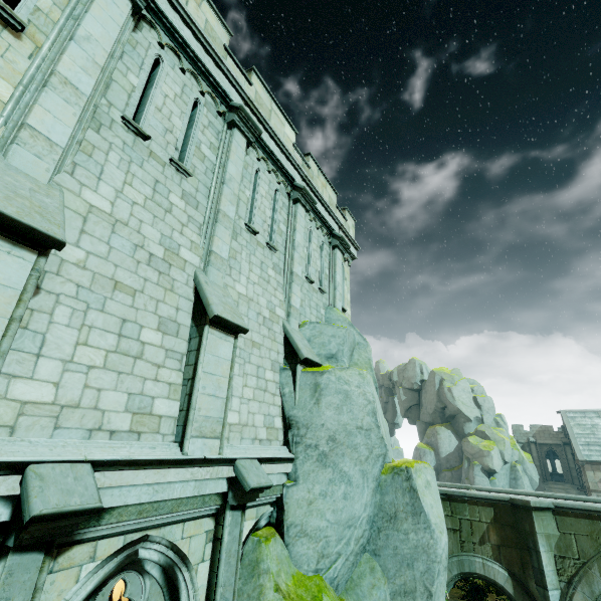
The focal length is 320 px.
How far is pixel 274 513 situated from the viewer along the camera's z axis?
7.01 meters

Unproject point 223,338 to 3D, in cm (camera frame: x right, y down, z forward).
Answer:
(-146, 72, 612)

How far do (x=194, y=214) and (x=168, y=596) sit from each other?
264 inches

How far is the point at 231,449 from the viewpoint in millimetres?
5971

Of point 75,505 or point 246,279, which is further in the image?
point 246,279

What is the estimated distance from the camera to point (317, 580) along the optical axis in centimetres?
639

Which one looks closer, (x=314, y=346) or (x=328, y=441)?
(x=328, y=441)

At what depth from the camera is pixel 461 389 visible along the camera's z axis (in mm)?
46257

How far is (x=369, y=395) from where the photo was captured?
832cm

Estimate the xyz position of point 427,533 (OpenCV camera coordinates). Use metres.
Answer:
(2.90, 5.30, 7.26)

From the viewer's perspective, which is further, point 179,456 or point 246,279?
point 246,279

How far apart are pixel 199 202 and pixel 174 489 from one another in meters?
5.54

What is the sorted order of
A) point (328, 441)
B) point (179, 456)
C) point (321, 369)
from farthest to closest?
point (321, 369) > point (328, 441) > point (179, 456)

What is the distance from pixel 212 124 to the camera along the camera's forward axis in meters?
8.04

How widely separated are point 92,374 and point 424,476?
781cm

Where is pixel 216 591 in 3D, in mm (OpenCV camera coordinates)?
(-1344, 4670, 5138)

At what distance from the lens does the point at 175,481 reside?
4.87m

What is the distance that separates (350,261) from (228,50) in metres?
9.10

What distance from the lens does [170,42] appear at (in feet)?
23.6

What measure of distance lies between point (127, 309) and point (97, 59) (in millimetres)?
4155

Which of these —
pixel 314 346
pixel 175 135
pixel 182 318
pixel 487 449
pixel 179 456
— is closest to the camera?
pixel 179 456

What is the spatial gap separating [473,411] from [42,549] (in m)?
50.7

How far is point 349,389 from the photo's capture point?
26.9 feet
